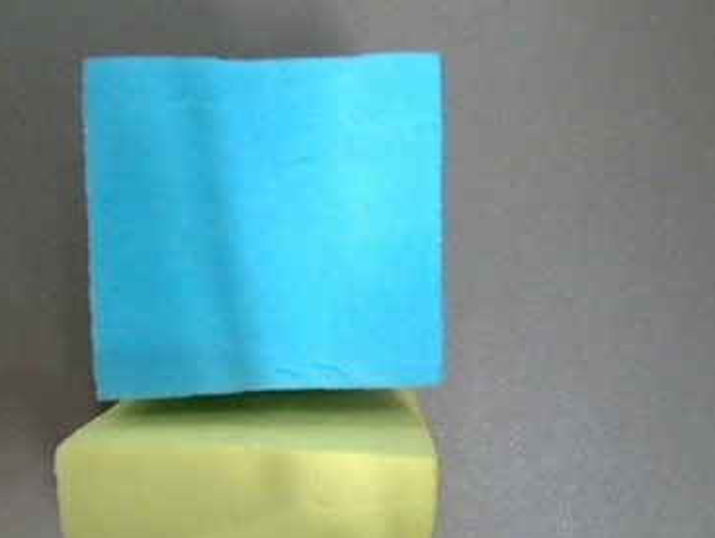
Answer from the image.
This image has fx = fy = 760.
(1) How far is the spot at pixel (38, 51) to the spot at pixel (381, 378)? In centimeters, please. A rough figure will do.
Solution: Looks like 12 cm.
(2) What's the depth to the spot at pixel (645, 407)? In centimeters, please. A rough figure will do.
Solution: About 20 cm from the camera.
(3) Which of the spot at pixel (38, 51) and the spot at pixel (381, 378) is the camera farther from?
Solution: I think the spot at pixel (38, 51).
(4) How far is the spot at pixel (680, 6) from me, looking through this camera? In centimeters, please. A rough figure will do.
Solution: 20 cm.
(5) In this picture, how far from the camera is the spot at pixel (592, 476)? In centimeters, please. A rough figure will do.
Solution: It's 20 cm away.
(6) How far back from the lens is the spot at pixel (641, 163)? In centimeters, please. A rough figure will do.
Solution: Maybe 20 cm.
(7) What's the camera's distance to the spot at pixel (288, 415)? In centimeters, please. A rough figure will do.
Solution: Its depth is about 14 cm.
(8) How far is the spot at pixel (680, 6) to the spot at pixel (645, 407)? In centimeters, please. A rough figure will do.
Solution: I'd say 10 cm.
